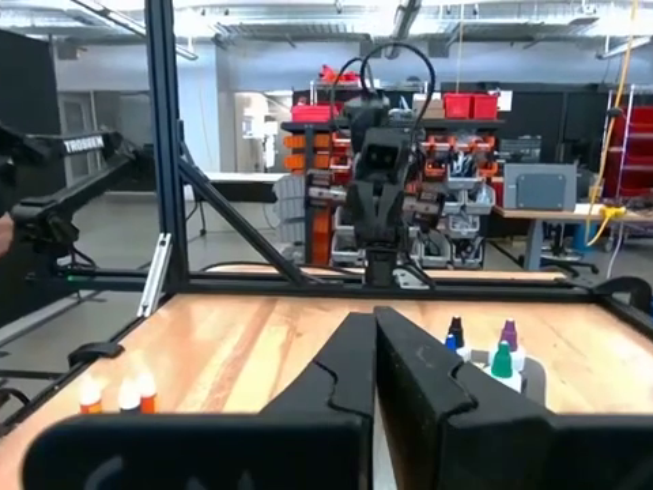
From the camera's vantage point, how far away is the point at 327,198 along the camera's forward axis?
23.00 inches

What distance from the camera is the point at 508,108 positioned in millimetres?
3605

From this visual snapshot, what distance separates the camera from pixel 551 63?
4.567 meters

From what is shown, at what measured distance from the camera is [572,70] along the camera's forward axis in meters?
4.560

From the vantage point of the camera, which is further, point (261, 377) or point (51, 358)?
point (51, 358)

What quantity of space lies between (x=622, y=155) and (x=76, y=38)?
17.612 feet

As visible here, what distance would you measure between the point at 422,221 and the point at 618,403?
0.302m

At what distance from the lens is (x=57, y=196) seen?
0.771 meters

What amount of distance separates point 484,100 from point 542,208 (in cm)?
61.3

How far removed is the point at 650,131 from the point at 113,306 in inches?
168.13

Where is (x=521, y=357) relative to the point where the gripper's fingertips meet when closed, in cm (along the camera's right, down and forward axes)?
(14.2, 6.9, 23.5)

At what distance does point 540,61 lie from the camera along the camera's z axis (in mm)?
4568

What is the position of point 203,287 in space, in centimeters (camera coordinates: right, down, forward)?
(-21.6, 7.5, 77.5)

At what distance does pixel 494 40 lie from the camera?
14.930 ft

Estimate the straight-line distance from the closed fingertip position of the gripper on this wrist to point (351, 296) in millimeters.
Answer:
649

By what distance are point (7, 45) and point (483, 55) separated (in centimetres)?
411.5

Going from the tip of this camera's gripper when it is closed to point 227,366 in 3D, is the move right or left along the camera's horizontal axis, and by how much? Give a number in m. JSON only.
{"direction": "left", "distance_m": 0.129}

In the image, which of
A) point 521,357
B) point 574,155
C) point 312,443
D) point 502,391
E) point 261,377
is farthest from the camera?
point 574,155

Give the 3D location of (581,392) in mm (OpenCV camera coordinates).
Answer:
(277, 160, 472)

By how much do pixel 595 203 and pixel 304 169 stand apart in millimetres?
1570

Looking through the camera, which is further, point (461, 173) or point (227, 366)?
point (461, 173)

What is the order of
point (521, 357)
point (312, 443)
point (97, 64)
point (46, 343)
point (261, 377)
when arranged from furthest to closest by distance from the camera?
point (97, 64)
point (46, 343)
point (261, 377)
point (521, 357)
point (312, 443)

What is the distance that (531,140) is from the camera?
133.59 inches

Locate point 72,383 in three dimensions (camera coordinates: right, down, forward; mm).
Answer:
(-282, 153, 488)

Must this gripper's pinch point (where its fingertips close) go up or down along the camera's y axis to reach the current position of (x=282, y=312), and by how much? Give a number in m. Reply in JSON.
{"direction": "down", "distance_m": 0.087}

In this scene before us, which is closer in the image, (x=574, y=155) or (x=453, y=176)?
(x=453, y=176)

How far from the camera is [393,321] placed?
9.5 centimetres
